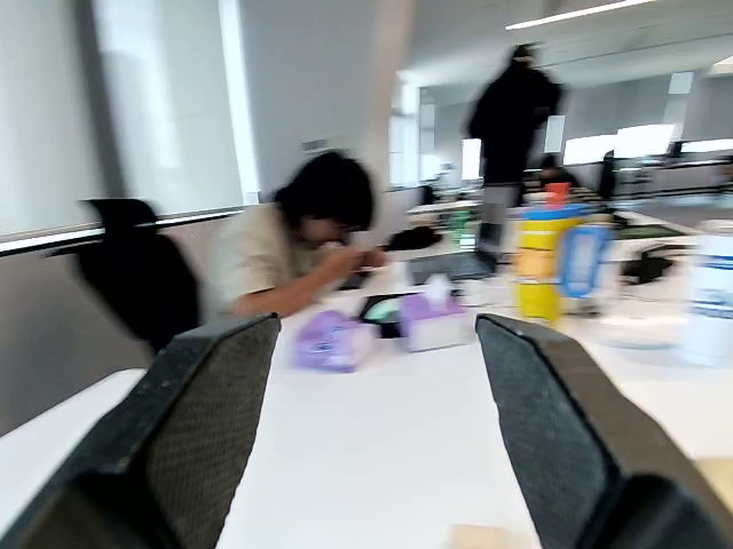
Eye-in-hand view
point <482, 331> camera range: 9.3 cm
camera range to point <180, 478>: 5.7 cm
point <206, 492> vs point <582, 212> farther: point <582, 212>
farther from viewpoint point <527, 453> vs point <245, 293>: point <245, 293>
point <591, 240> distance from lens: 45.6 cm
